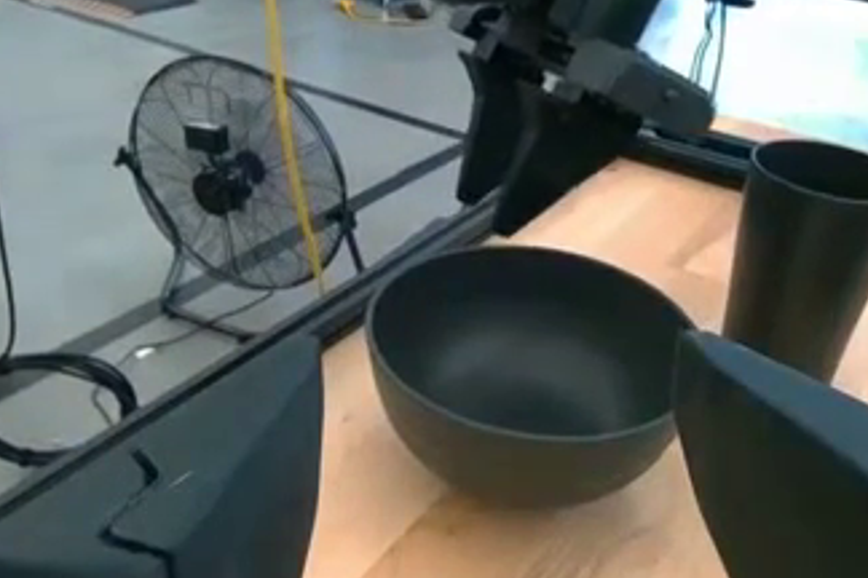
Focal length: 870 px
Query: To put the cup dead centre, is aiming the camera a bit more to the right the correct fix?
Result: yes
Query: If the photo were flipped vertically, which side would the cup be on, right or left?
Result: right
